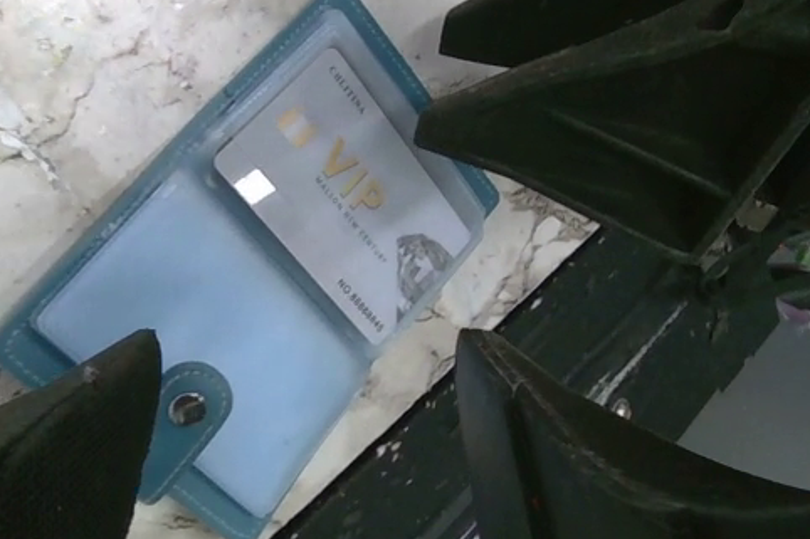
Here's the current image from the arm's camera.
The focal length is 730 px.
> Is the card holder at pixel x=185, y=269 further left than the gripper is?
yes
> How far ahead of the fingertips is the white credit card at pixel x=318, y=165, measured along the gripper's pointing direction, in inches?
3 in
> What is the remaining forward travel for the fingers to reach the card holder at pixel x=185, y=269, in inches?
2 in
